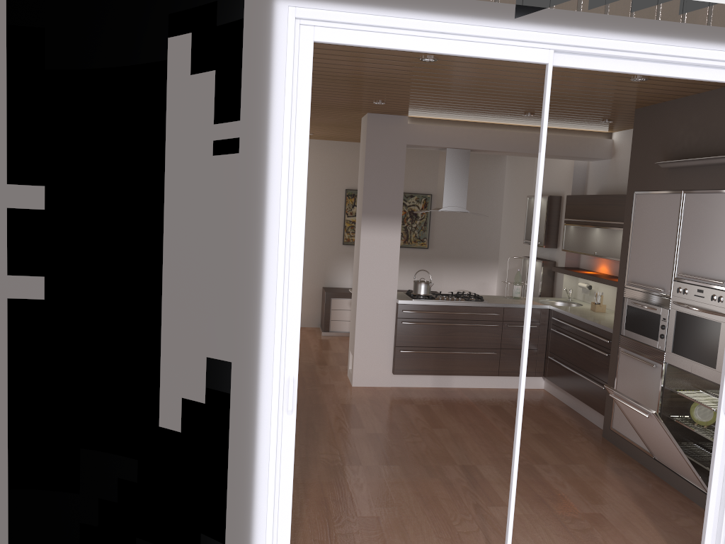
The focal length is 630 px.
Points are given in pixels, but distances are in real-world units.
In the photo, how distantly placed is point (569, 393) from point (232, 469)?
13.5 ft

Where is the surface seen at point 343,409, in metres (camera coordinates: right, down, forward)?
(-0.17, 1.22, 5.61)

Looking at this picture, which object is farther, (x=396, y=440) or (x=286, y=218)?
(x=396, y=440)

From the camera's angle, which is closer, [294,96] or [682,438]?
[294,96]

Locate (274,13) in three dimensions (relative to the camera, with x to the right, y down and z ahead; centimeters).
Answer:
(-35, -104, 252)

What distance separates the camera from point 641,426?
433 centimetres

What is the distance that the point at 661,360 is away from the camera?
454cm

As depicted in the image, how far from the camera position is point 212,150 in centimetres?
255

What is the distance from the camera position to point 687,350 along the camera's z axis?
4260mm

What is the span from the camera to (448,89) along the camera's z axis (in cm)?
463

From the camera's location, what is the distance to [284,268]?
2.65 meters

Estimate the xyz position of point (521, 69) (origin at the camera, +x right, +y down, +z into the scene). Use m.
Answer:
(0.97, -1.24, 3.84)

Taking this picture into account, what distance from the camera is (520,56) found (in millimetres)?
2715

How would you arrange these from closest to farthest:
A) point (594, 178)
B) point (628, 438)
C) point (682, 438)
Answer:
1. point (682, 438)
2. point (628, 438)
3. point (594, 178)

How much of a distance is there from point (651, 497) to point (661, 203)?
2.07m

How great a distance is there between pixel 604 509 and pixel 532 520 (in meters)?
0.54

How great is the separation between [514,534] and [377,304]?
3.01 meters

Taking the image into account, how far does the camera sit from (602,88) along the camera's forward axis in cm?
429

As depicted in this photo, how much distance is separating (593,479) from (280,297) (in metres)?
2.96

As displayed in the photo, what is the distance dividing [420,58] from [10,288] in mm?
2492

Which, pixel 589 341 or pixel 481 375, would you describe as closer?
pixel 589 341

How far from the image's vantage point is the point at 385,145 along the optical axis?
20.0 feet

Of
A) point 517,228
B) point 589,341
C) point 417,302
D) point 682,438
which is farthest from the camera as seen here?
point 517,228
